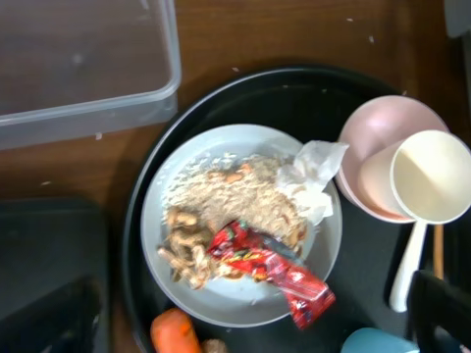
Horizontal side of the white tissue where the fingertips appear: left
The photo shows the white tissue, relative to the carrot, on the right.
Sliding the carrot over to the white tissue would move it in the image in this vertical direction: up.
